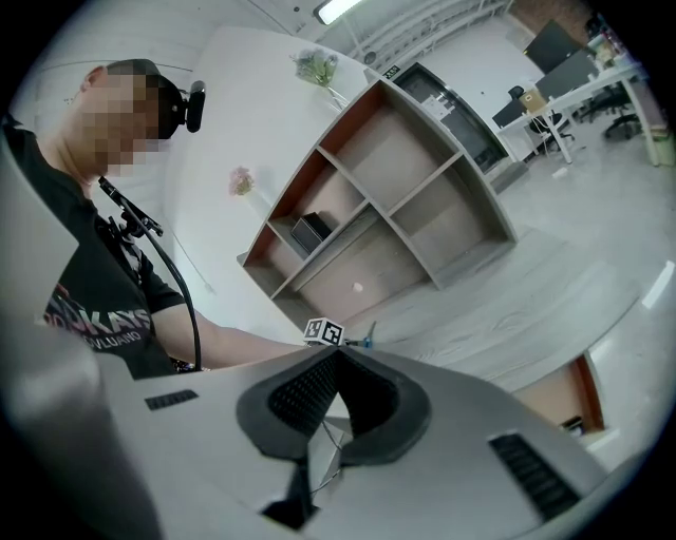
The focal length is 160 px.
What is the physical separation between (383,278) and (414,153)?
0.43m

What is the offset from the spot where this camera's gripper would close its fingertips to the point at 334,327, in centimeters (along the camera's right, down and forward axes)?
(-0.4, 10.7, 30.5)

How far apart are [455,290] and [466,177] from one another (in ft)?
0.99

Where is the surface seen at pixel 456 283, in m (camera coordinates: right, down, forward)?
(0.314, 0.041, 0.366)

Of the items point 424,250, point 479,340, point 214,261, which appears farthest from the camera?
point 214,261

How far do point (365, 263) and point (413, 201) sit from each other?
0.27m

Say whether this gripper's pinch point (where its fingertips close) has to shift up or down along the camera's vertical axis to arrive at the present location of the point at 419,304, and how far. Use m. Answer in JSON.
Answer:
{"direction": "down", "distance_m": 0.052}

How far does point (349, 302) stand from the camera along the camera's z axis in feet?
2.25

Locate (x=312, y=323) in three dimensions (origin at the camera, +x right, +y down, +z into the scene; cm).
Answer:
(-7.3, 15.6, 43.2)

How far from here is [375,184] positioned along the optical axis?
0.45 m

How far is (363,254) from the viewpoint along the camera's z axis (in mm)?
571

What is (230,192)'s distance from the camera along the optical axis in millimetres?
524

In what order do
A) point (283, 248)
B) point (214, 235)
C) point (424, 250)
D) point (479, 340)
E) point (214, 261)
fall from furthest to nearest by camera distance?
1. point (214, 261)
2. point (214, 235)
3. point (283, 248)
4. point (424, 250)
5. point (479, 340)

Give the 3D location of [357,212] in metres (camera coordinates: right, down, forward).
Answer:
(0.049, -0.140, 0.388)

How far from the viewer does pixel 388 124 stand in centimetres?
35.9

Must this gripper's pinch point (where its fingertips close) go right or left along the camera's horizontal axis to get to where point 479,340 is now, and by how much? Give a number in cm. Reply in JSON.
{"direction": "right", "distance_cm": 24.8}

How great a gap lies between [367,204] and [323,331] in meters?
0.34

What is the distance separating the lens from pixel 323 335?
38.4cm

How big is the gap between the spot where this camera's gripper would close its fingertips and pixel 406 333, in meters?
0.34

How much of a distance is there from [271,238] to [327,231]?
0.28 meters

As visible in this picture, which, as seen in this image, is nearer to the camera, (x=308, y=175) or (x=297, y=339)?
(x=308, y=175)

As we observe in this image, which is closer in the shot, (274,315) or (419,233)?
(419,233)

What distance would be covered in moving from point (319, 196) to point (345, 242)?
188mm

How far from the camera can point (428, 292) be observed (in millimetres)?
437

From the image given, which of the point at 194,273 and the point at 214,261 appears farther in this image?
the point at 194,273

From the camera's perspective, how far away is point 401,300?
521 mm

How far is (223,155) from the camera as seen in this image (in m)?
0.63
